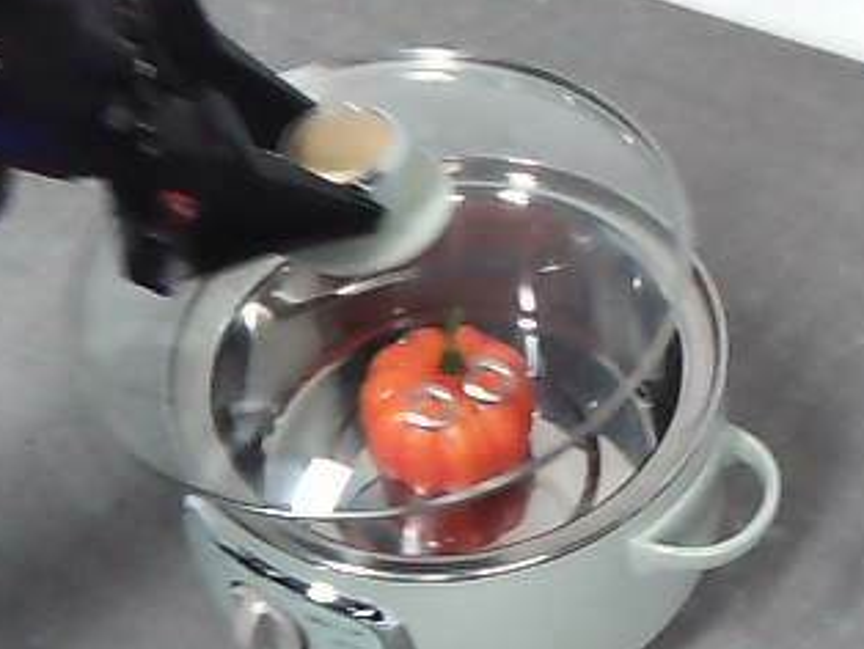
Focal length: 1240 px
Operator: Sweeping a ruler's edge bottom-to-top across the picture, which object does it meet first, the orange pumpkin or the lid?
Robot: The orange pumpkin.
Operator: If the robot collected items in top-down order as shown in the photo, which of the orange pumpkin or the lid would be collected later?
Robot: The orange pumpkin.
